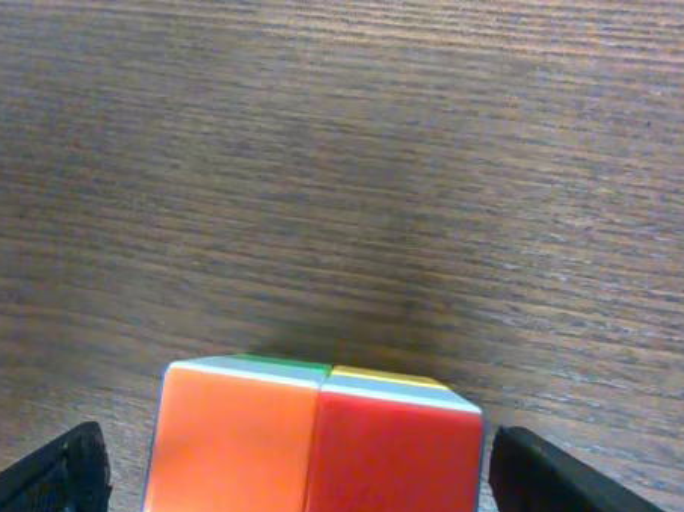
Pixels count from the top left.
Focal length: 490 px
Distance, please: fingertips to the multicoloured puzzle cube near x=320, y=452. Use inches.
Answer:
1.0 in
